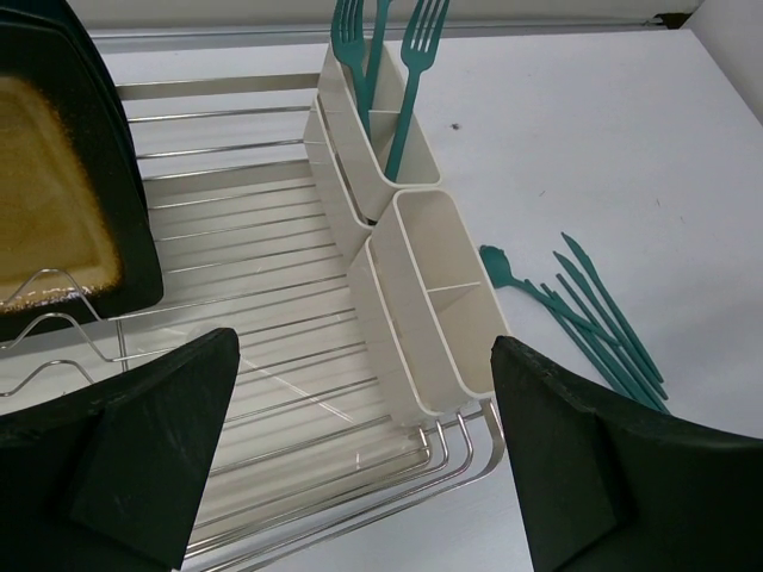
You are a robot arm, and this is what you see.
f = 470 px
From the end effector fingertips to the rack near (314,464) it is 10 in.
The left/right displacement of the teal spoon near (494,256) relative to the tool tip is 5 in to the right.
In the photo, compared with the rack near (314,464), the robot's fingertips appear higher.
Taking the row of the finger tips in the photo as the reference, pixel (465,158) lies above it.
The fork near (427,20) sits 10 in from the gripper's fingertips.
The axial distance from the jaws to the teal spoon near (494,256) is 10 in.
